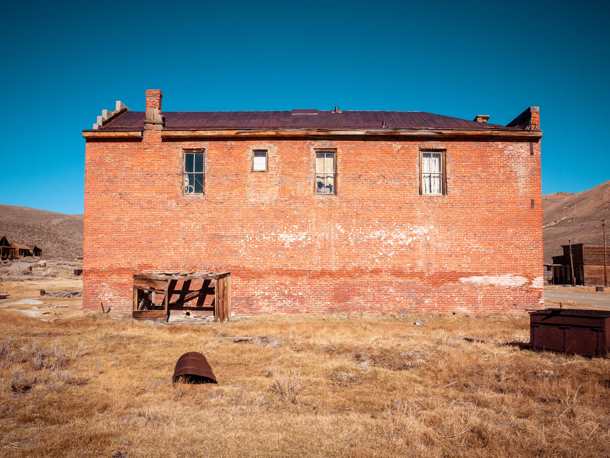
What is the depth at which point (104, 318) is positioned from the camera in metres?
11.7

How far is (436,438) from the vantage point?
12.7 feet

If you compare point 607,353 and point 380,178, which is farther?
point 380,178

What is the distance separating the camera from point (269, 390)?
5480 millimetres

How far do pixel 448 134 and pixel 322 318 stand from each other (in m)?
7.74

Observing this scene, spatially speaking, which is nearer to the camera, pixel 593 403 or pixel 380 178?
pixel 593 403

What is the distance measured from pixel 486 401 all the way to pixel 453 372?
127 centimetres

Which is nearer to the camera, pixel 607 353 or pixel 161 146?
pixel 607 353

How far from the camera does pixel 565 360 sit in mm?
6766

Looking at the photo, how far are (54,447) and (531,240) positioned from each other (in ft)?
44.9

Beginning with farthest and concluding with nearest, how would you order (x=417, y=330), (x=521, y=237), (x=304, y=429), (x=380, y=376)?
(x=521, y=237) > (x=417, y=330) > (x=380, y=376) > (x=304, y=429)

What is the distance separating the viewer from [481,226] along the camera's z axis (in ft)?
41.2

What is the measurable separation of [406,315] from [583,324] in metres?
5.73

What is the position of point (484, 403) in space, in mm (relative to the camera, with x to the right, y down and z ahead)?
(2454, 2378, 4941)

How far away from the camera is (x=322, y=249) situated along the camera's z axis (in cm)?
1255

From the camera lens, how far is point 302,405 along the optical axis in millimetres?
4980

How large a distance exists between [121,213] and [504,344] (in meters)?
12.3

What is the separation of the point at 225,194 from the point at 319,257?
3956 mm

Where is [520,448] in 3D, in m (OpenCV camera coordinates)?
(2.22, 2.26, 3.73)

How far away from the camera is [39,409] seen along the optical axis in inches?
181

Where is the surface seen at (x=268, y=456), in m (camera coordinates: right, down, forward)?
(-0.37, 2.27, 3.62)

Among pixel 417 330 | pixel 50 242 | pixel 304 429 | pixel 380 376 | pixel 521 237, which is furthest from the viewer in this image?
pixel 50 242

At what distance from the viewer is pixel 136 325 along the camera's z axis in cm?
1044
